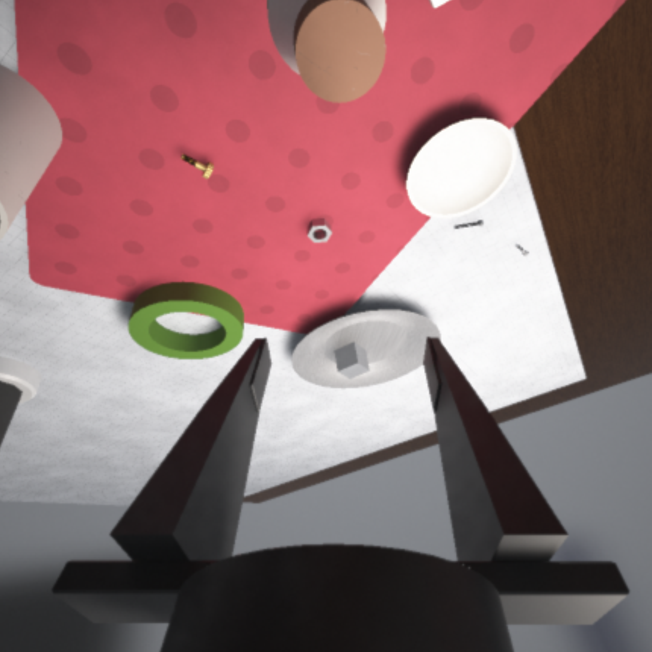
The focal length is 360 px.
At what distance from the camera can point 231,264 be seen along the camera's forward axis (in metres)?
0.358

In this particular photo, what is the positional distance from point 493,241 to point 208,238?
0.287m

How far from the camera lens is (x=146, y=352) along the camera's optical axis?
472 millimetres

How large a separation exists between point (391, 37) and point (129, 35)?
15.1 centimetres

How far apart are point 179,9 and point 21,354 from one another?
41.6 centimetres

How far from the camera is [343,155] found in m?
0.271

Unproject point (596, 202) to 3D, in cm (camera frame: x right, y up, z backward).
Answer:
(125.9, 57.6, -154.5)

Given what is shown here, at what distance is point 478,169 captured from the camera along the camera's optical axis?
0.942 ft

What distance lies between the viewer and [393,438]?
91.8 centimetres

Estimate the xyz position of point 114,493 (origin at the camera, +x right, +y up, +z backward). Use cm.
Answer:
(-50.5, -39.9, -97.0)

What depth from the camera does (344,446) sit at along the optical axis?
2.999ft

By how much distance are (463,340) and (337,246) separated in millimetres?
294

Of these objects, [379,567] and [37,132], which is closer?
[379,567]

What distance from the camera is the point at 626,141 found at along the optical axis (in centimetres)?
129.6

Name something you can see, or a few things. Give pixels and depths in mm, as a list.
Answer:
- bolt (199,166): 261 mm
- nut (316,226): 315 mm
- bowl (461,167): 285 mm
- bottle (334,12): 104 mm
- plate (376,337): 494 mm

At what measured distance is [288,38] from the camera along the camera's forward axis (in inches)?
4.94
